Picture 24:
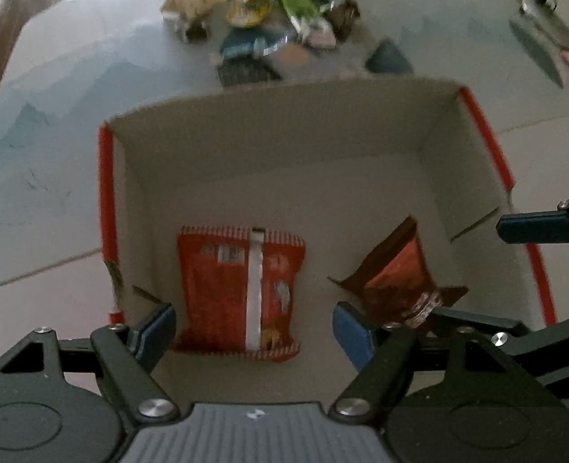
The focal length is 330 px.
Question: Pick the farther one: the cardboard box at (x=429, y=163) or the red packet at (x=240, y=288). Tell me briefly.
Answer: My answer is the cardboard box.

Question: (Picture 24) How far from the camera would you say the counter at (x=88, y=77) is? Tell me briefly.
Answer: 329 millimeters or so.

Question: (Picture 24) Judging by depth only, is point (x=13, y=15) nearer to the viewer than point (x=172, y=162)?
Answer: No

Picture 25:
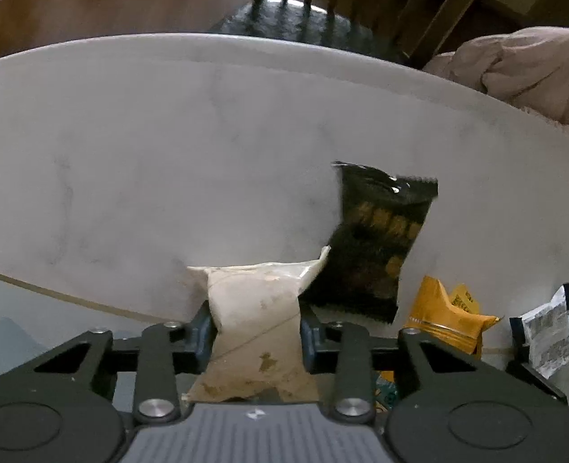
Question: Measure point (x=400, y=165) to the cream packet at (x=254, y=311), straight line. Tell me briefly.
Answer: They're about 132 millimeters apart.

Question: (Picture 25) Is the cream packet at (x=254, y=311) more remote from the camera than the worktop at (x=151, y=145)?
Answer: No

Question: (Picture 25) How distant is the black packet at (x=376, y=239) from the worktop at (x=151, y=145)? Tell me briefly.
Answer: 137 millimeters

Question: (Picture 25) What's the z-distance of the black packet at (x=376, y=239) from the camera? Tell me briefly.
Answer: Depth: 154 millimeters.

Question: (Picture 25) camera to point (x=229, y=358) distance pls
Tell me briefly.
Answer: Roughly 122 millimeters from the viewpoint.

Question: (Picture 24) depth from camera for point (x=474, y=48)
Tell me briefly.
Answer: About 425 millimeters from the camera.

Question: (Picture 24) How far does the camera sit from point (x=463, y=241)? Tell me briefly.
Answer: 281 millimeters from the camera.

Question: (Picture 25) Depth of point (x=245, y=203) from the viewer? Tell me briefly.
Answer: About 183 millimeters.

